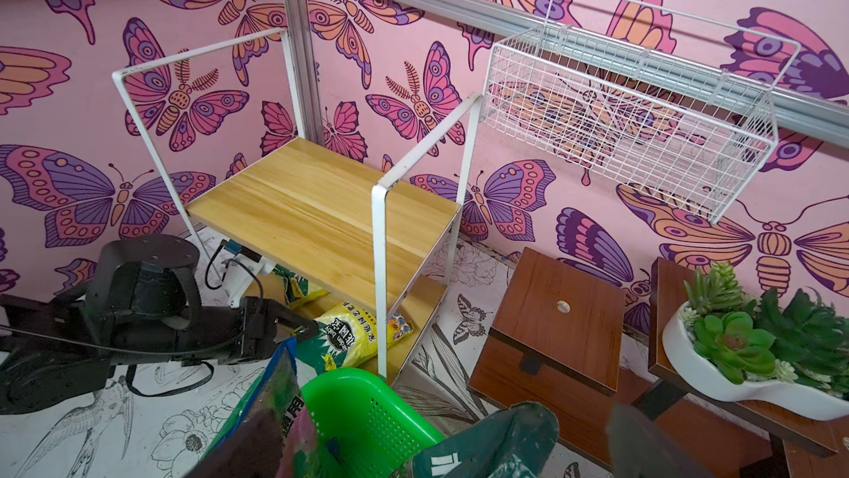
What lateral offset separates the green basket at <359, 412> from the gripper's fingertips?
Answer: Left by 11.2cm.
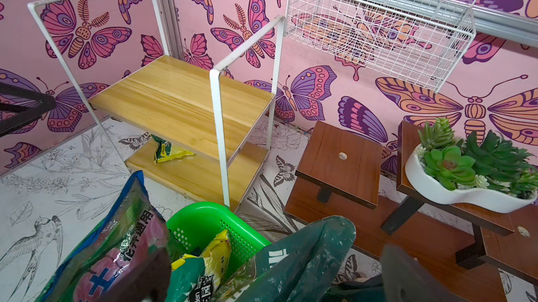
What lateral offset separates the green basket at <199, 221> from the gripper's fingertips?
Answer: Left by 14.8cm.
